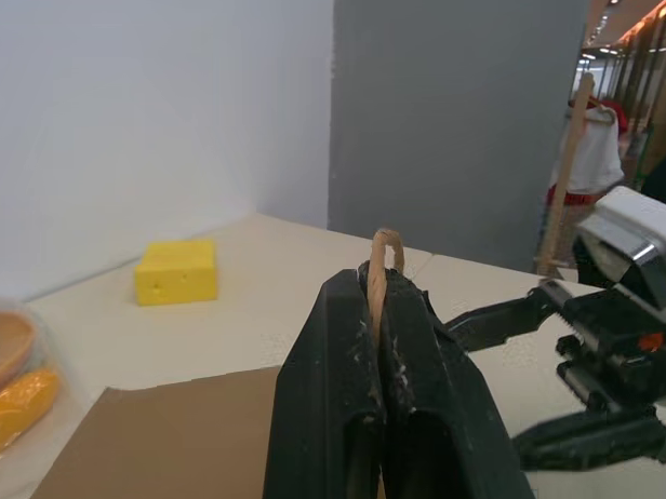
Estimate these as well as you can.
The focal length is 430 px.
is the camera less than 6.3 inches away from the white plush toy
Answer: This image doesn't seem to have a white plush toy in it.
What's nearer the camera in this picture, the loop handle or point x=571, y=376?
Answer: The loop handle.
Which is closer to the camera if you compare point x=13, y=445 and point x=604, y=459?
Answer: Point x=604, y=459.
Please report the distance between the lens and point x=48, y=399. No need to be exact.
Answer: ~14 inches.
